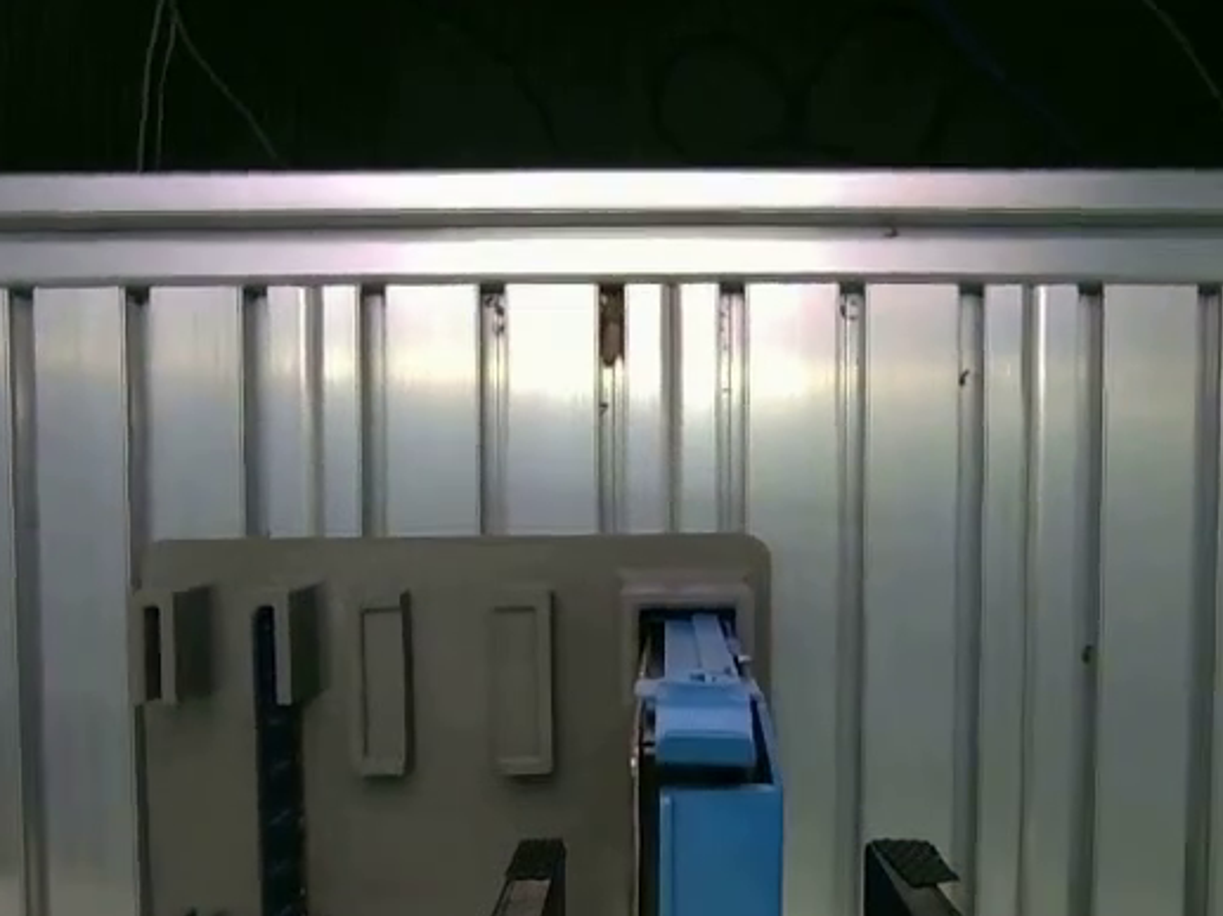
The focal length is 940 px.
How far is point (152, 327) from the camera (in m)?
0.315
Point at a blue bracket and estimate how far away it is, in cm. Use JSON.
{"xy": [720, 815], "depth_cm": 15.6}
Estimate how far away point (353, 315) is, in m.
0.314
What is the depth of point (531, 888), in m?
0.132
